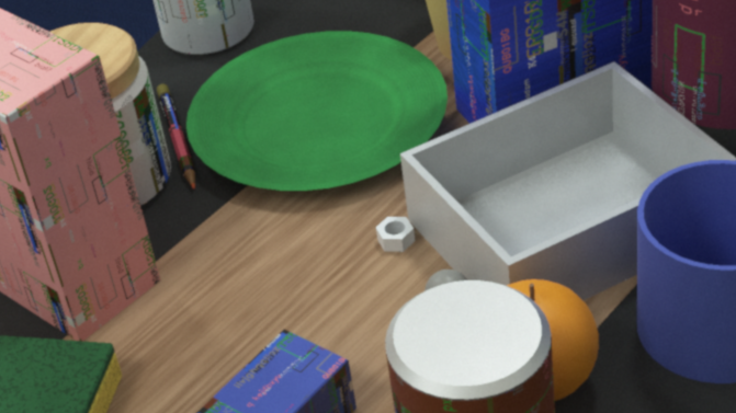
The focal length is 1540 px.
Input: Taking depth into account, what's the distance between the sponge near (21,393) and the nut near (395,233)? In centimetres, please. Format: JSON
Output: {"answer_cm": 23.8}
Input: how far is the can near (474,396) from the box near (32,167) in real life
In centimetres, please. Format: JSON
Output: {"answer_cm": 27.2}
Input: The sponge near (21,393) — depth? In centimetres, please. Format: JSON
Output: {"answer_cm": 80.6}
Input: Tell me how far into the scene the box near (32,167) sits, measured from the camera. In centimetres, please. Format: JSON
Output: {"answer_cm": 78.9}
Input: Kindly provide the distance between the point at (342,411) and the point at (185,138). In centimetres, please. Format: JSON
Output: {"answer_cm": 27.8}
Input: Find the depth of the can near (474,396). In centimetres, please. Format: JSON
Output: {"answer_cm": 66.2}
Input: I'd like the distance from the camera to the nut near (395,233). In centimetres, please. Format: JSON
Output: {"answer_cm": 90.9}
